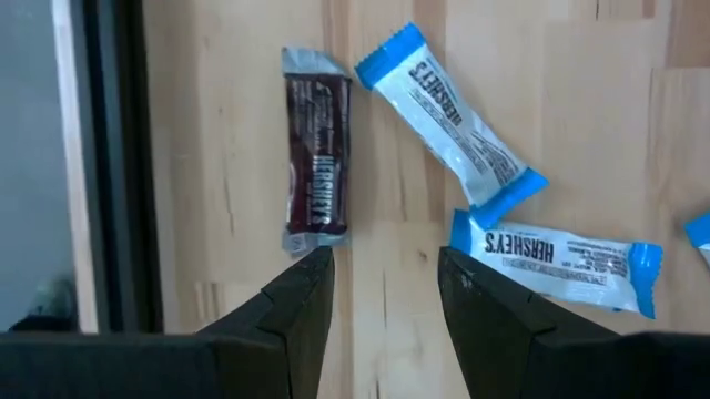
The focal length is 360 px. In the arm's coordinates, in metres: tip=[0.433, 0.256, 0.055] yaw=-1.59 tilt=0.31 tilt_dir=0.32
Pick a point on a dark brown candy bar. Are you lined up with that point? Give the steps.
Dark brown candy bar: at (316, 155)
Spot straight below the gripper: (393, 235)
Gap right in the picture ≈ -0.033 m
Gap up in the picture ≈ 0.036 m
Picture right, in the arm's axes = (cos(yaw), sin(yaw)) = (cos(-1.59), sin(-1.59)) = (-0.019, -1.000)
Picture up, in the arm's axes = (-sin(yaw), cos(yaw)) = (1.000, -0.019)
Move = gap right × picture right + gap up × picture up = -0.033 × (-0.019, -1.000) + 0.036 × (1.000, -0.019) = (0.037, 0.032) m
Target = tip + move = (0.433, 0.256) + (0.037, 0.032) = (0.470, 0.288) m
Length of the move = √(0.037² + 0.032²) = 0.049 m
Lined up (within 0.02 m)? 0.049 ≥ 0.02, so no
